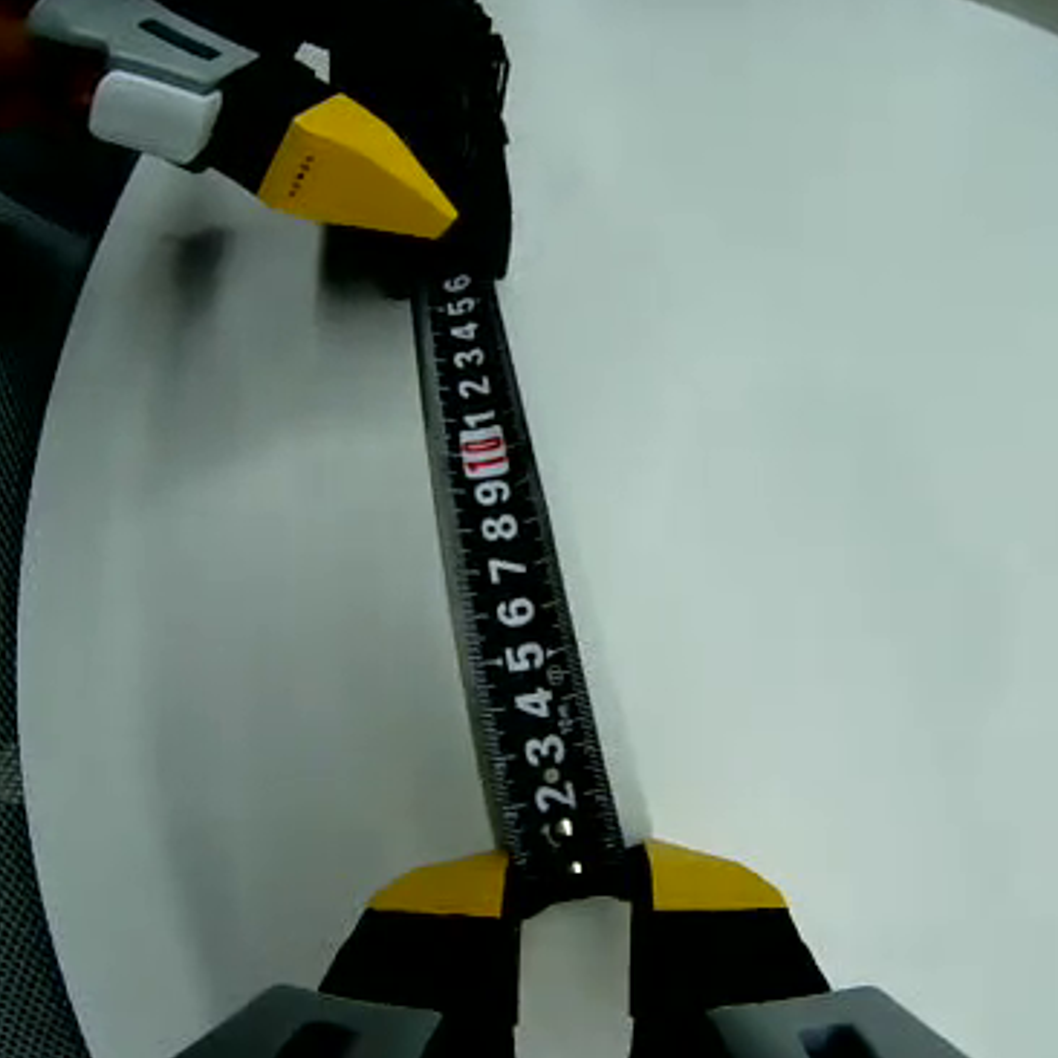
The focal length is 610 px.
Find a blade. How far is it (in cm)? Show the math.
Location: (510, 547)
Edges: (453, 604), (563, 578)
Apparent span = sqrt((563 - 453)^2 + (604 - 578)^2) = 113 px
Physical span: about 2.3 cm
Distance from the camera = focal length * physical span / apparent span = 610 * 2.3 / 113 = 12.4 cm
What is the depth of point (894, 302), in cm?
17.0
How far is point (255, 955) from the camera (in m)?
0.111
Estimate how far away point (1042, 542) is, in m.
0.143
